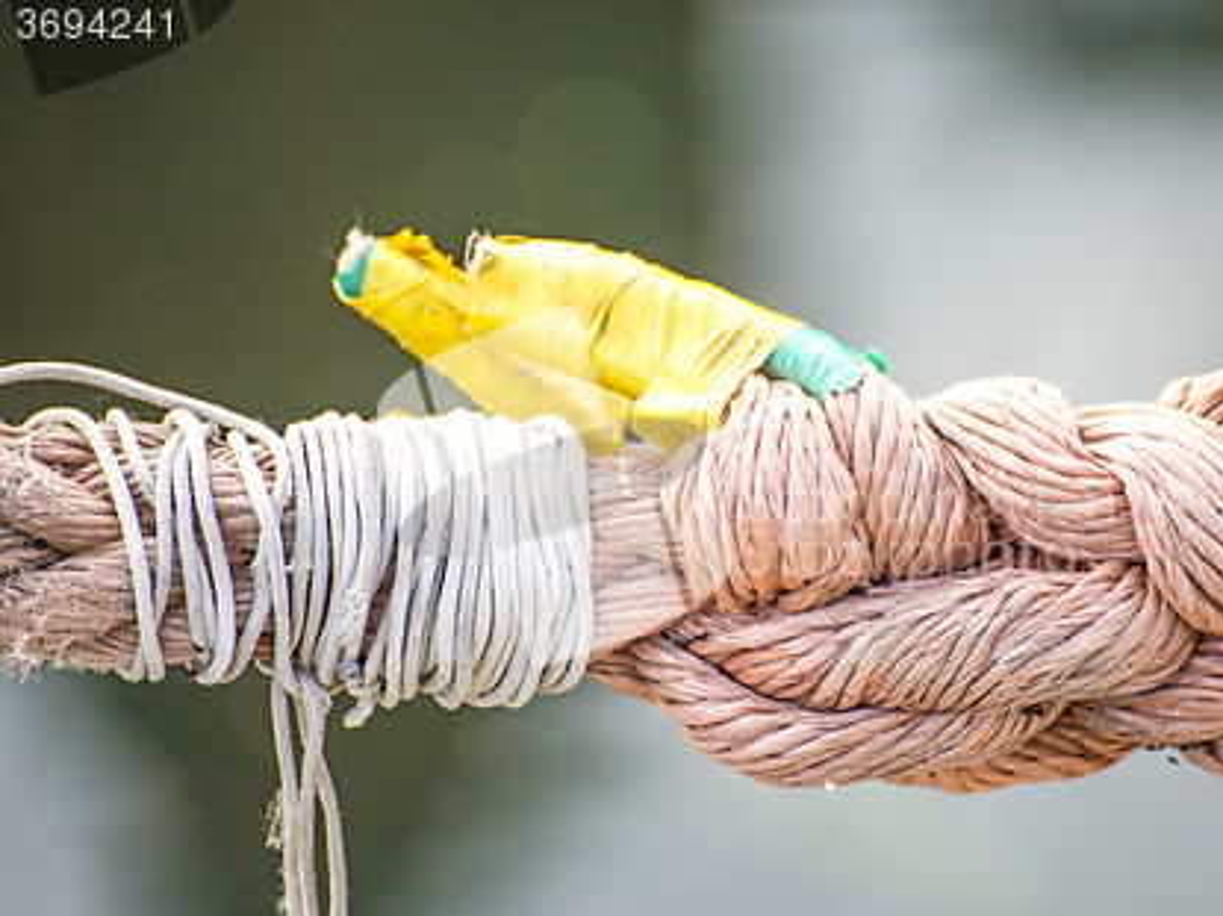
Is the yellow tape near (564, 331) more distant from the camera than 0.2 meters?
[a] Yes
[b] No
[a]
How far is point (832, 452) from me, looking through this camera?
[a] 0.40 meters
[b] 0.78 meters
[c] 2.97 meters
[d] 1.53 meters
[a]
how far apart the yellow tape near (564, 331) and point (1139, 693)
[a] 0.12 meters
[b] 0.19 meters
[a]
